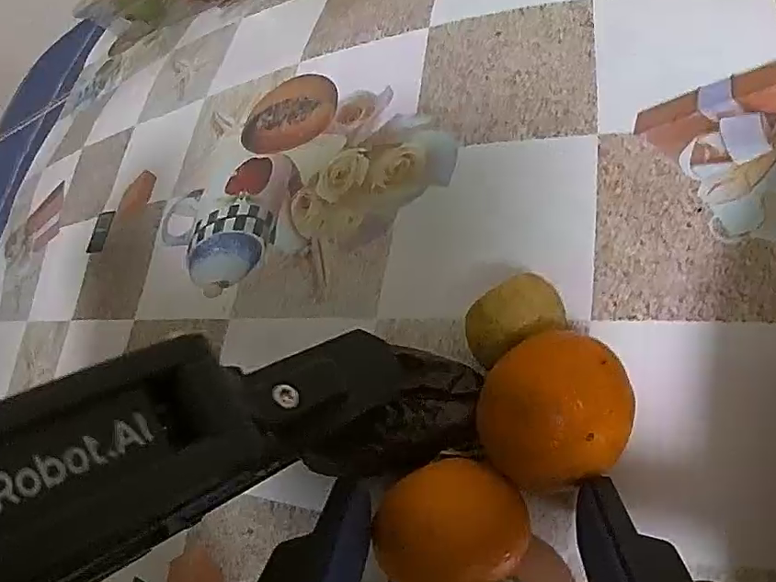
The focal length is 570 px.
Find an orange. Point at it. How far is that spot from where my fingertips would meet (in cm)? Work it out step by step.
Where the fingertips would meet: pixel (472, 502), depth ≈ 12.9 cm
Orange: pixel (554, 410), depth ≈ 11.5 cm
Forward = object depth - fingertip depth = 11.5 - 12.9 = -1.4 cm
Right of the fingertips ≈ 1.7 cm
Down from the fingertips ≈ -2.3 cm
Distance = √(forward² + right² + down²) = √((-1.4)² + 1.7² + (-2.3)²) = 3.2 cm
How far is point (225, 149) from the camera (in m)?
0.23
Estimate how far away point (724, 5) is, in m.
0.16
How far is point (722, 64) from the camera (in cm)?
15.2
